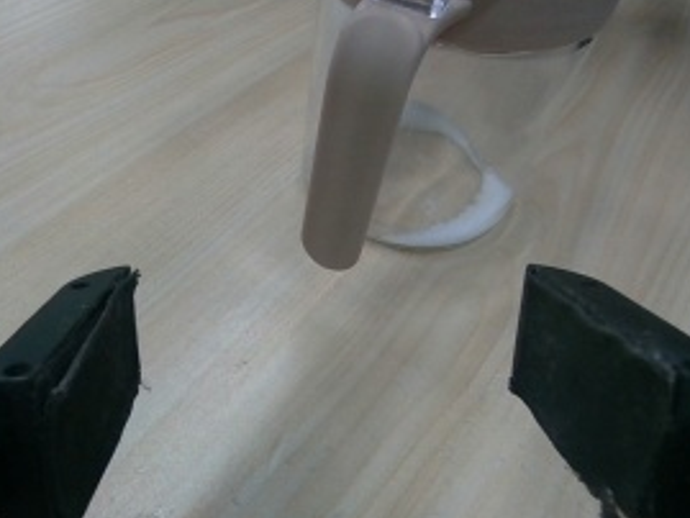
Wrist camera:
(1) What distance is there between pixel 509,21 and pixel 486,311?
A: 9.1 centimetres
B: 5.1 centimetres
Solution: A
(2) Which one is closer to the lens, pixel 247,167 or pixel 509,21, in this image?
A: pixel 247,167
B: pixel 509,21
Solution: B
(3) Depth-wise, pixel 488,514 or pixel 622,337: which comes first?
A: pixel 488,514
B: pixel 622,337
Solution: B
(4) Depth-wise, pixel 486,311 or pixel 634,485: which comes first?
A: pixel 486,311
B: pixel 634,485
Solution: B
